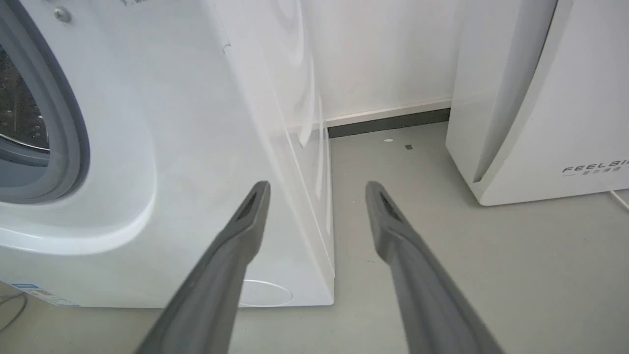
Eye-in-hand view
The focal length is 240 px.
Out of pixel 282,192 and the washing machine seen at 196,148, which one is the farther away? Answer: pixel 282,192
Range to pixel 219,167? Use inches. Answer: 7.6 inches
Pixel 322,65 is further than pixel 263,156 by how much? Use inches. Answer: 17.6 inches
